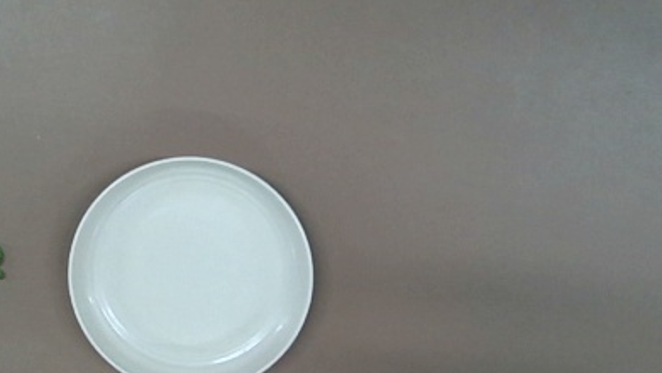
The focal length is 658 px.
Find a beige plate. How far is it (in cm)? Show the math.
Position in the image: (189, 273)
Opposite edges: (68, 276), (314, 276)
Size in pixels = 314 − 68 = 246 px
Real size ≈ 19.9 cm
Depth = focal length × real size ÷ size in pixels = 658 × 19.9 ÷ 246 = 53.2 cm
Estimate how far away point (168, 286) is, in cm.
55.4
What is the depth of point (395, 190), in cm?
54.0
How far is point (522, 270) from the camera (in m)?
0.55
